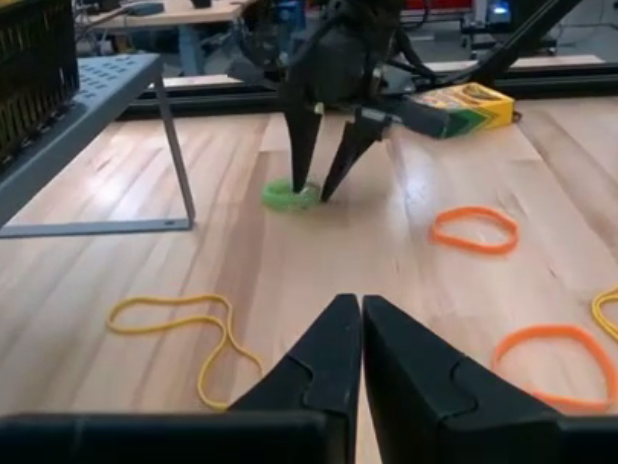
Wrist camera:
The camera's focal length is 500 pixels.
[request] Estimate the camera's range to the surface at (267, 118).
A. 14.3 cm
B. 60.5 cm
C. 29.4 cm
[reply] B
[request] How far into the scene is the surface at (313, 452), counting from the camera?
A. 10.0 cm
B. 5.9 cm
C. 3.5 cm
[reply] C
[request] What distance separates the surface at (118, 344) from the camera?
A. 30.1 cm
B. 15.6 cm
C. 57.8 cm
[reply] A
[request] Which one is less deep in the scene, the surface at (571, 61) or the surface at (434, 51)?
A. the surface at (434, 51)
B. the surface at (571, 61)
[reply] B
[request] Given the surface at (289, 293) and the surface at (331, 212), return the one closer to the camera.
A. the surface at (331, 212)
B. the surface at (289, 293)
[reply] B
[request] Measure how far the surface at (118, 344) and the surface at (434, 51) are from each other.
A. 1054.1 cm
B. 1823.5 cm
C. 609.3 cm
D. 352.2 cm
[reply] D
[request] How distant is the surface at (571, 61) from the surface at (289, 293)?
A. 123.8 cm
B. 56.7 cm
[reply] B
